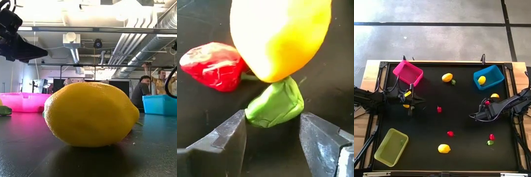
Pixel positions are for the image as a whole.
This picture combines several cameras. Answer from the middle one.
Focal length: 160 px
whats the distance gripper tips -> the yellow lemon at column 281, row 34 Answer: 2 inches
